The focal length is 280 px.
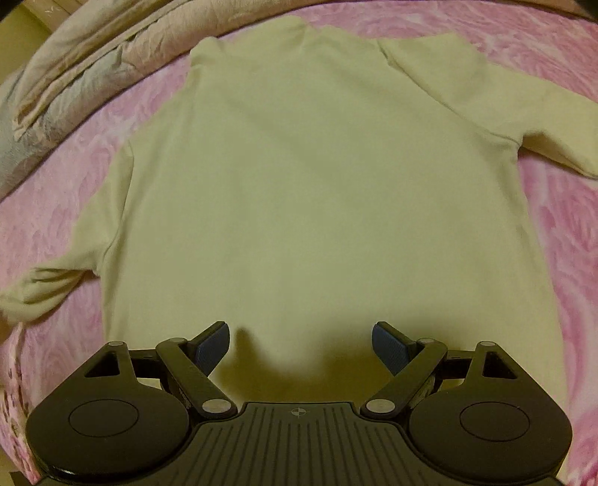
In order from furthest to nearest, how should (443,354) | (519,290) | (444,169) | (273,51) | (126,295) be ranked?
(273,51)
(126,295)
(444,169)
(519,290)
(443,354)

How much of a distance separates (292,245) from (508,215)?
138 millimetres

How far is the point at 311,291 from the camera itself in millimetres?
153

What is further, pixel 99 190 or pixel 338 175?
pixel 99 190

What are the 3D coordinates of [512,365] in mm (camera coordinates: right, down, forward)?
(69, 35, 61)

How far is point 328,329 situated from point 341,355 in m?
0.016

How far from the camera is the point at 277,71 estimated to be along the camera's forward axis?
9.10 inches

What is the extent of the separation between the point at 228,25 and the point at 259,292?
369 millimetres

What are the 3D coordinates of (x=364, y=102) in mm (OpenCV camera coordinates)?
(57, -120, 190)

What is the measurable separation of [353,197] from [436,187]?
0.179 ft

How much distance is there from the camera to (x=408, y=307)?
0.440 ft

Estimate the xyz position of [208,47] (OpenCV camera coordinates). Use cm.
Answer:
(-10.8, -26.9, 27.2)

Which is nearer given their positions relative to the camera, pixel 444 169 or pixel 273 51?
pixel 444 169

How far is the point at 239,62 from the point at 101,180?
219mm

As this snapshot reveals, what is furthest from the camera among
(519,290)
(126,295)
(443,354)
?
(126,295)

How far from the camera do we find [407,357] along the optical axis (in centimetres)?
9.1

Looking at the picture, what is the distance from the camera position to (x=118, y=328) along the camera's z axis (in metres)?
0.188

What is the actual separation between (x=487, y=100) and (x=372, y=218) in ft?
0.504

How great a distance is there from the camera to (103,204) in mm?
260

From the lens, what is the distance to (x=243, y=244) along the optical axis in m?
0.178

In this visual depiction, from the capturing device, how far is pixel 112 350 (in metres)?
0.074

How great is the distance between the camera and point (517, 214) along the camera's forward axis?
5.04 inches
